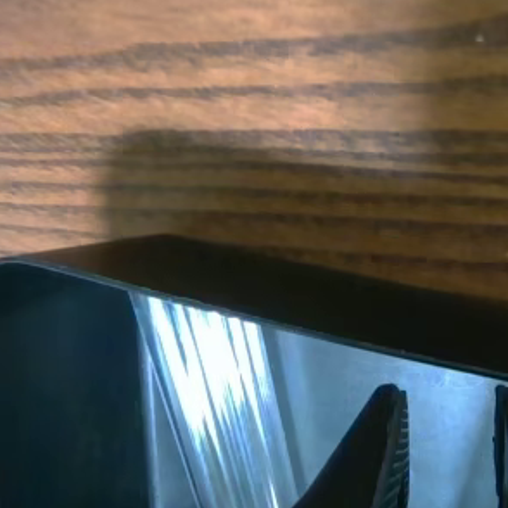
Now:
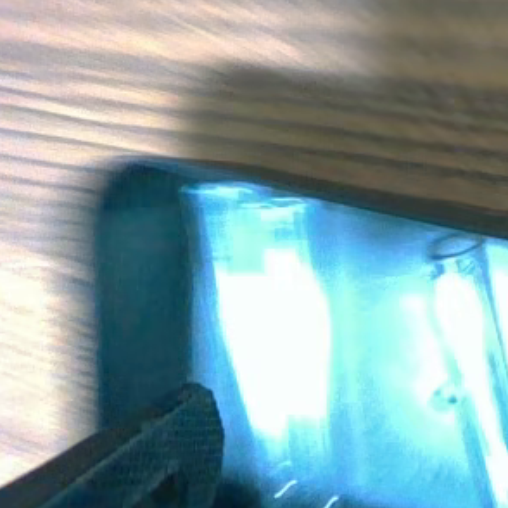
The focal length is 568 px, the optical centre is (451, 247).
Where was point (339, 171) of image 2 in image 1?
[266, 234]
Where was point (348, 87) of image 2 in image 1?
[261, 144]
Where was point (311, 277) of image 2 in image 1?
[257, 346]
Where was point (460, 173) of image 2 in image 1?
[391, 225]
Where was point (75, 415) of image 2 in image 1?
hidden
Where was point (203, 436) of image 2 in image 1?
on the gripper
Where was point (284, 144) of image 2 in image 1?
[206, 211]
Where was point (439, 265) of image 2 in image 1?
hidden
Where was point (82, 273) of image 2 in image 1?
hidden
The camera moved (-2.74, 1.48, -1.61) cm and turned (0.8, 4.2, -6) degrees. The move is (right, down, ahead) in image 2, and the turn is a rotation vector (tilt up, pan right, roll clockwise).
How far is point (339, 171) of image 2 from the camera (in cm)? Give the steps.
In image 1: (266, 234)
Lens distortion: small
Without the rotation = (266, 234) rotated by (-0.8, -4.2, 6) degrees = (221, 220)
Shift in x = 221 - 339 = -118 px
Pixels from centre = 221 - 451 = -230 px
Depth = (focal length · move right - pixels from centre · move ahead) / shift = (568 · (-2.74) - (-230) · (-1.61)) / (-118) = (-1556.32 - 370.3) / (-118) = -1926.62 / (-118) = 16.3 cm
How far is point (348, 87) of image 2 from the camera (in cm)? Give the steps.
In image 1: (261, 144)
Lens distortion: small
Without the rotation = (261, 144) rotated by (-0.8, -4.2, 6) degrees = (226, 128)
Shift in x = 226 - 348 = -122 px
Pixels from centre = 226 - 451 = -225 px
Depth = (focal length · move right - pixels from centre · move ahead) / shift = (568 · (-2.74) - (-225) · (-1.61)) / (-122) = (-1556.32 - 362.25) / (-122) = -1918.57 / (-122) = 15.7 cm
